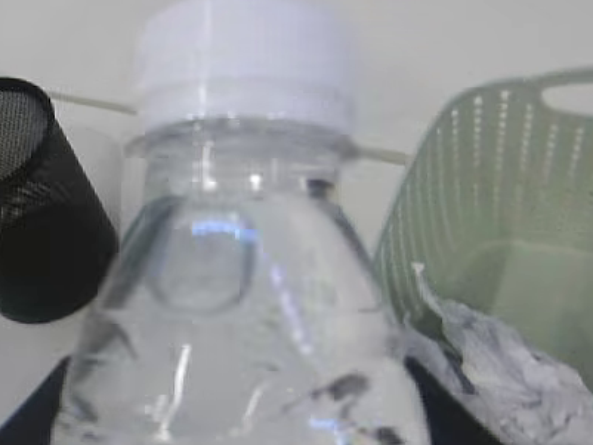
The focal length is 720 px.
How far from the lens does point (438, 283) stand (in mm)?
349

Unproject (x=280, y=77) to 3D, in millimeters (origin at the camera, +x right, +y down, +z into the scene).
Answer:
(-2, -18, 92)

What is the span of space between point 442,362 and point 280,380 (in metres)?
0.233

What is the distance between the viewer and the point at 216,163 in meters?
0.090

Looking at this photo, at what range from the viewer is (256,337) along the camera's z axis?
0.266 ft

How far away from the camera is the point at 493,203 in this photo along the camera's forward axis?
0.367 meters

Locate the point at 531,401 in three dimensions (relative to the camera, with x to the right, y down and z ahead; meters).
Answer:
(0.084, 0.064, 0.269)

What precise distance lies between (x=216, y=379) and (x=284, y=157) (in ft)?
0.094

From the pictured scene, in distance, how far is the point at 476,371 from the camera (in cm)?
28.7

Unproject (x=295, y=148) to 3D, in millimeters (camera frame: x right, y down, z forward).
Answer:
(0, -9, 91)

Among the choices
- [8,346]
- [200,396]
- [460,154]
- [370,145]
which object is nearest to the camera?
[200,396]

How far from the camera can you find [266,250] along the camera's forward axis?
0.281 feet

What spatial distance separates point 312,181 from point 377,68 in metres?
0.400

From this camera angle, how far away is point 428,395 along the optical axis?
0.337ft

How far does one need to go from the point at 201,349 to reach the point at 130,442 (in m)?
0.013

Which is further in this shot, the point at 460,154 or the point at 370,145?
the point at 370,145

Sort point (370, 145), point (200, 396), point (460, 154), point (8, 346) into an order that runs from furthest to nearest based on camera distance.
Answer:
point (370, 145)
point (8, 346)
point (460, 154)
point (200, 396)

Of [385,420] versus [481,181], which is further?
[481,181]

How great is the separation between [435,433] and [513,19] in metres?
0.440

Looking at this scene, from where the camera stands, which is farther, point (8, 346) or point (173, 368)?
point (8, 346)

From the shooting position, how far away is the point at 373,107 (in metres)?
0.455

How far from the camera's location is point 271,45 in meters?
0.093
